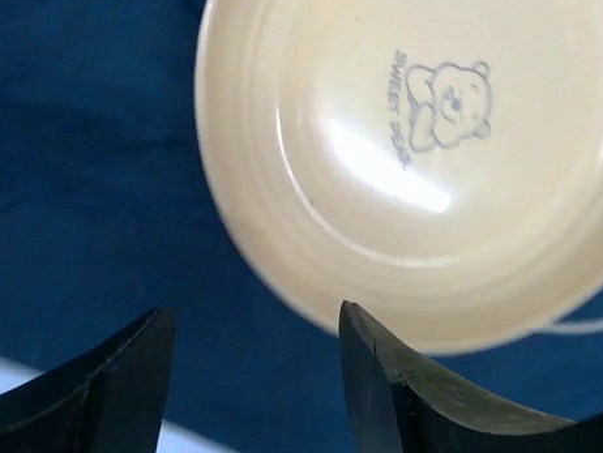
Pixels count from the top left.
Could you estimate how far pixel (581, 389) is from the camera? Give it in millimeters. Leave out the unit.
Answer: 265
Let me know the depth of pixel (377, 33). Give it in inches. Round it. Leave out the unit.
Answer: 8
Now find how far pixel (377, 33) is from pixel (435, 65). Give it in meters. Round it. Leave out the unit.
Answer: 0.03
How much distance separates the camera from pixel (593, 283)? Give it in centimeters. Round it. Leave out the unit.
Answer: 22
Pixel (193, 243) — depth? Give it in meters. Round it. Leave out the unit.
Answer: 0.20
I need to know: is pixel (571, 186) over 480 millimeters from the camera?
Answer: no
